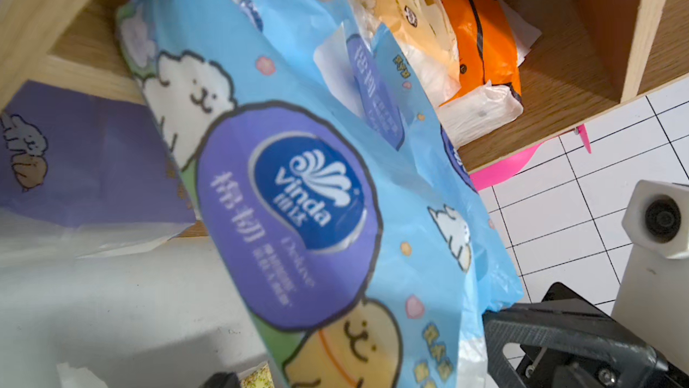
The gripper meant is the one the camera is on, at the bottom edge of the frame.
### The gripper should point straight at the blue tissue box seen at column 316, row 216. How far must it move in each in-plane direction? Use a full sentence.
In its own frame, the gripper should go toward the blue tissue box seen at column 316, row 216 by 1.5 cm left and 4.3 cm up.

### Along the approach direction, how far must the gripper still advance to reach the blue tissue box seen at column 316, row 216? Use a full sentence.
The gripper's remaining advance to be level with the blue tissue box seen at column 316, row 216 is 0.8 cm.

